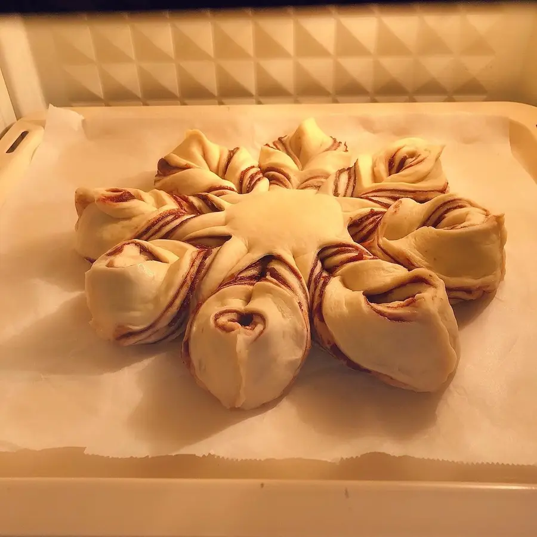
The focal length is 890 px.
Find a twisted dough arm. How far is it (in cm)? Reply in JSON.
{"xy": [134, 216], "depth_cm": 55.7}
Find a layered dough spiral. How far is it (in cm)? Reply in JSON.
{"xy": [290, 262], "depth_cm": 51.6}
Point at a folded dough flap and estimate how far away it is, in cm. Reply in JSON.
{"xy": [250, 335], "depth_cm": 46.8}
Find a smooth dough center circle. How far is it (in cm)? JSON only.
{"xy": [287, 221], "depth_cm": 54.1}
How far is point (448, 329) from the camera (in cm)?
48.3
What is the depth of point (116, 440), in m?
0.467
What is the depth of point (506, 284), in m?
0.546
